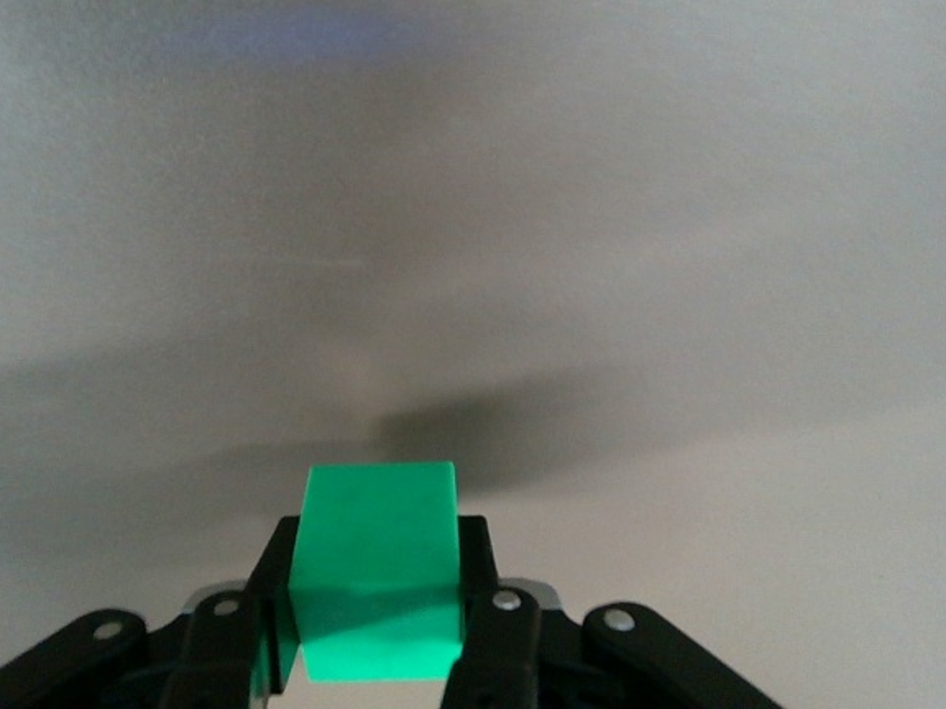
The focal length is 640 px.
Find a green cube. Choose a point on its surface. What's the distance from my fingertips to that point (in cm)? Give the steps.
Where the fingertips would meet: at (382, 549), depth ≈ 16.4 cm
Green cube: at (381, 570), depth ≈ 13.0 cm
Ahead = object depth − fingertip depth = 13.0 − 16.4 = -3.4 cm
Right of the fingertips ≈ 0.2 cm
Down from the fingertips ≈ -0.8 cm
Total distance = √(ahead² + right² + down²) = √((-3.4)² + 0.2² + (-0.8)²) = 3.5 cm
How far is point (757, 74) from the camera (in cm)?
12.7
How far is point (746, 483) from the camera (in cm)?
18.6
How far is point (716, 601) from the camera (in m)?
0.22
